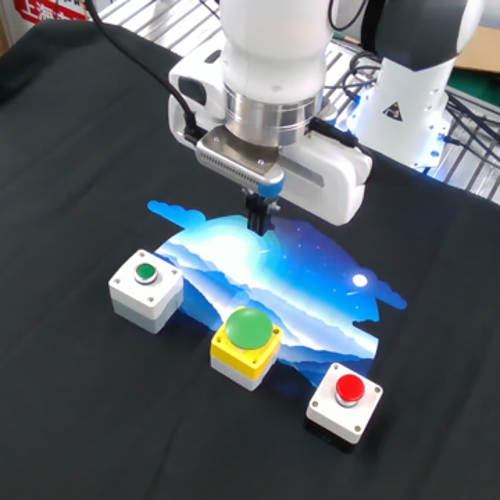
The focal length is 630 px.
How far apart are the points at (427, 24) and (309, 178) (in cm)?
16.5
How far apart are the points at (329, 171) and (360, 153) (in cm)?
3.0
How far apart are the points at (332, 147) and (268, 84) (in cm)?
8.7
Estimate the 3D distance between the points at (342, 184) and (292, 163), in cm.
5.0
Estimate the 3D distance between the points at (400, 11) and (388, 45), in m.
0.032
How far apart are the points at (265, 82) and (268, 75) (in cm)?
0.7
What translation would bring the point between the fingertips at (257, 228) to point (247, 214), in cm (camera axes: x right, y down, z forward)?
-0.9, -1.4, -2.4
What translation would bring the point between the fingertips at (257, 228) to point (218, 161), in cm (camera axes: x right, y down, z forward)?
-3.3, -6.2, -7.5
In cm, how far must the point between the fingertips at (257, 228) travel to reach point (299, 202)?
11.2
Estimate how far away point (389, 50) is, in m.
0.499
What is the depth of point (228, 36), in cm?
46.1
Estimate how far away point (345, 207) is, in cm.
55.5
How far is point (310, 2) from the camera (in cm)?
42.2
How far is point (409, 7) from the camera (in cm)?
46.1
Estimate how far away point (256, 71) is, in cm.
47.0
